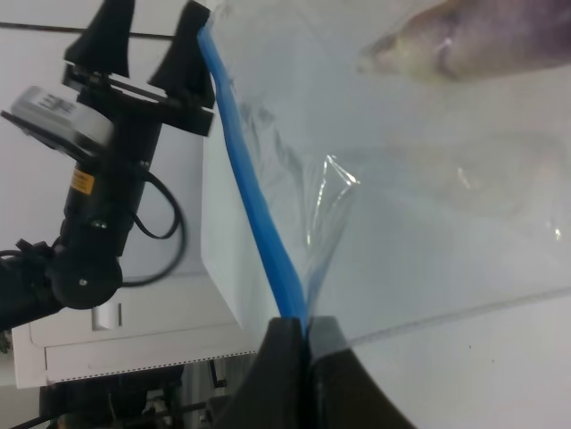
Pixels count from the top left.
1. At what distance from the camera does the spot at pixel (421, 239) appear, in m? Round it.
The spot at pixel (421, 239) sits about 0.30m away.
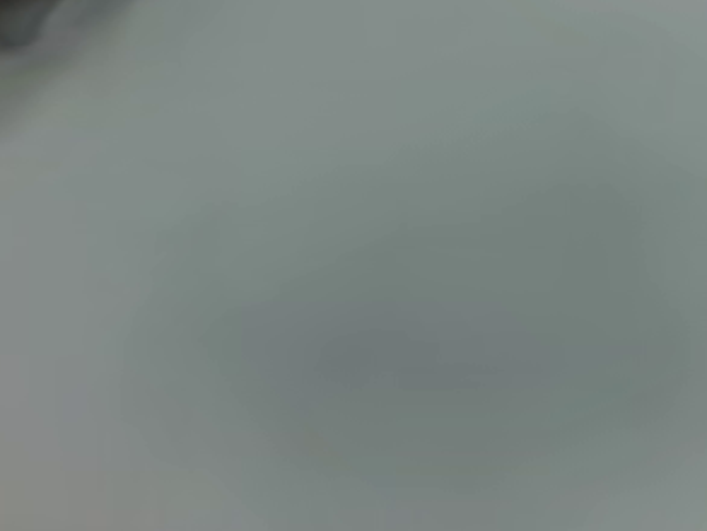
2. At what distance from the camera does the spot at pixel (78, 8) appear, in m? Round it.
The spot at pixel (78, 8) sits about 0.54m away.
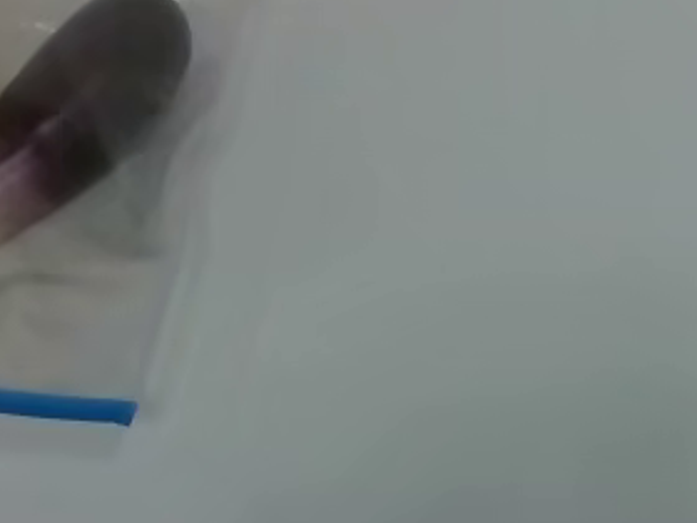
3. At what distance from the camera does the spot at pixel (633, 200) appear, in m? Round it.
The spot at pixel (633, 200) sits about 0.55m away.
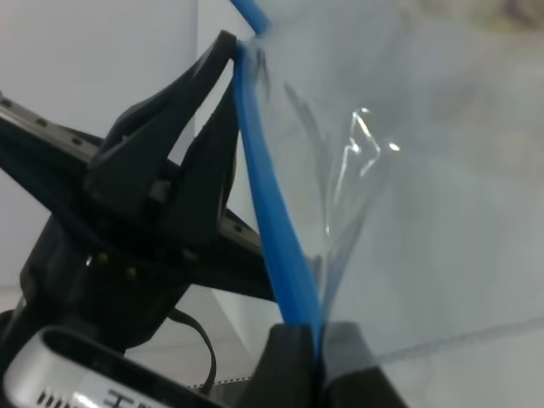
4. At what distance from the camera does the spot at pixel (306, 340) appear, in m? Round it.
The spot at pixel (306, 340) sits about 0.11m away.
